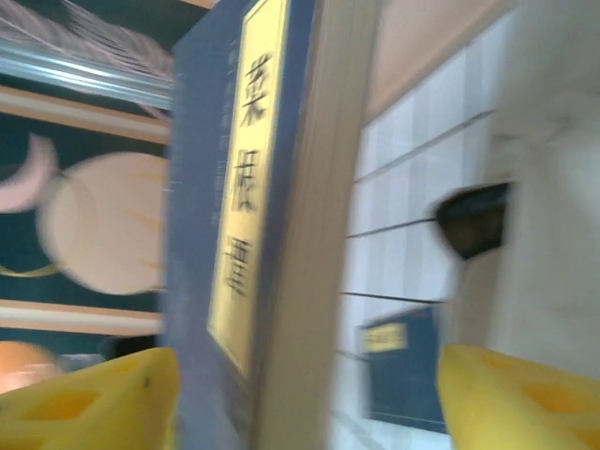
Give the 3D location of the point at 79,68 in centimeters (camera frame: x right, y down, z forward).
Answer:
(-38.3, -27.8, 63.7)

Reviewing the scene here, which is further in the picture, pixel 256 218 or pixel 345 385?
pixel 345 385

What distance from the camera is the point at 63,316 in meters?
0.609

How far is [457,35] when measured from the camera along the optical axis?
0.449 meters

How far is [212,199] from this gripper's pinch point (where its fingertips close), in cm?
5.9

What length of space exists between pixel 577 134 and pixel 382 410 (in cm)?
39.0

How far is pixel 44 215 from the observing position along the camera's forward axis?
619 millimetres

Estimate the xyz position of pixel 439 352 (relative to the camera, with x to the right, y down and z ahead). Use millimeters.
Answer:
(147, 129, 387)

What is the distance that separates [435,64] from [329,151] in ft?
1.614

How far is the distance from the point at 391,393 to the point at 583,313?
0.306 metres

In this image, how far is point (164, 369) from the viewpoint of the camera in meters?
0.086

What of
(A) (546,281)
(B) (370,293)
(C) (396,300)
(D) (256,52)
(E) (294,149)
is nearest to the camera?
(E) (294,149)

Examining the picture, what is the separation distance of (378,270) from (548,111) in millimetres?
346

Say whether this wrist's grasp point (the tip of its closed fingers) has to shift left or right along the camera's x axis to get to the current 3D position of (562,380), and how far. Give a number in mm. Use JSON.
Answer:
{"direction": "right", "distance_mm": 47}

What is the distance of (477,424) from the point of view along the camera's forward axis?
73 mm

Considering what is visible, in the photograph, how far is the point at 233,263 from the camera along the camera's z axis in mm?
97

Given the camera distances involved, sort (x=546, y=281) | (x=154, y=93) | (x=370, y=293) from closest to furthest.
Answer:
(x=546, y=281) < (x=370, y=293) < (x=154, y=93)

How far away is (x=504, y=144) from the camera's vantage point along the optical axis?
35.1cm

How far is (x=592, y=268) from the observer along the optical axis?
0.205 metres

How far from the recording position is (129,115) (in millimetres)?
679

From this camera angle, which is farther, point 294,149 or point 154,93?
point 154,93

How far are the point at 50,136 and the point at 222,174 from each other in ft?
2.233

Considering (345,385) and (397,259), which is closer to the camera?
(397,259)

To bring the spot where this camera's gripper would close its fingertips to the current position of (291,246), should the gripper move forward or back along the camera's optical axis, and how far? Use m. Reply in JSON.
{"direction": "back", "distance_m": 0.020}

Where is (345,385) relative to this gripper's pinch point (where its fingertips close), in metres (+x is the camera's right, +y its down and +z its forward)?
(0.073, 0.223, 0.513)

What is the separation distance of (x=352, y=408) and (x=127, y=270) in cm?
44.3

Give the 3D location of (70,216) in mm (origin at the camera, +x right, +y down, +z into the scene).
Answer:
(-393, -22, 631)
